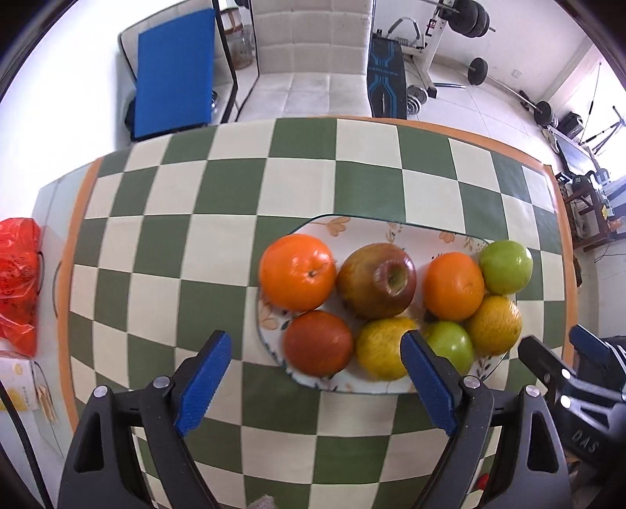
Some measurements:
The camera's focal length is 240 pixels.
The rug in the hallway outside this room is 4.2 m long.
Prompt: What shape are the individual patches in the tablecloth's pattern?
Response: Square

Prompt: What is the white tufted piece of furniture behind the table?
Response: A padded chair

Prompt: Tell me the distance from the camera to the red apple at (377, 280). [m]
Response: 0.167 m

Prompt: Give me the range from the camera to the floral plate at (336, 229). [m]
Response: 0.221 m

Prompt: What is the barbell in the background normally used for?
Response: It is used for lifting weights as exercise.

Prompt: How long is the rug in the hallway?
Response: The hallway rug is 4.2 m long.

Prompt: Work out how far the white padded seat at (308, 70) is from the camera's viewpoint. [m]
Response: 0.660 m

